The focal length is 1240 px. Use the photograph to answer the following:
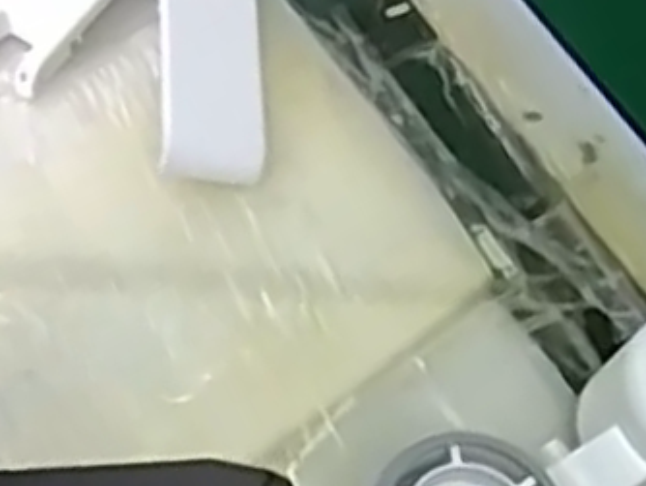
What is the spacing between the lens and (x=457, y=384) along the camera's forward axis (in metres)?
0.437

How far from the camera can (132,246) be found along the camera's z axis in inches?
17.39

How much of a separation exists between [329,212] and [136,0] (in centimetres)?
12.3

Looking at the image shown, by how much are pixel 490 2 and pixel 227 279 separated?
6.81 inches

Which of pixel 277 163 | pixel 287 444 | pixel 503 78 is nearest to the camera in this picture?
pixel 287 444

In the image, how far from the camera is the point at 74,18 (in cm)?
47.9

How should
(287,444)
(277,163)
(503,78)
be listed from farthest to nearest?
(503,78) → (277,163) → (287,444)

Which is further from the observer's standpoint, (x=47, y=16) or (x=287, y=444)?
(x=47, y=16)

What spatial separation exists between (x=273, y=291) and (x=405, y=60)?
12.6cm

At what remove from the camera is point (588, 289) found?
0.467m

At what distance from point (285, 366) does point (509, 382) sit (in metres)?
0.079

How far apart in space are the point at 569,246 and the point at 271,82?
127 mm

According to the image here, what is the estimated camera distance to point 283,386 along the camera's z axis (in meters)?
0.427

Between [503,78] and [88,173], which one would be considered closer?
[88,173]

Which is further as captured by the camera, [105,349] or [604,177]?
[604,177]

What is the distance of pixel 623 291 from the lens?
46.7cm

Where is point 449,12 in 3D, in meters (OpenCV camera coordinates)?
(0.051, -0.095, 0.523)

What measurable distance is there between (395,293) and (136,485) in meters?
0.199

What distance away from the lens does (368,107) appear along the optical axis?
1.583 feet

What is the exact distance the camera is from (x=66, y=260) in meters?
0.436

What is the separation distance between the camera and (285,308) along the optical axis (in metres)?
0.439

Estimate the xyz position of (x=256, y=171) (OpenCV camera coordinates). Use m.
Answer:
(-0.025, -0.026, 0.461)

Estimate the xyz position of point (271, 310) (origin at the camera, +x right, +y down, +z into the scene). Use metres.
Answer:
(-0.018, 0.024, 0.438)
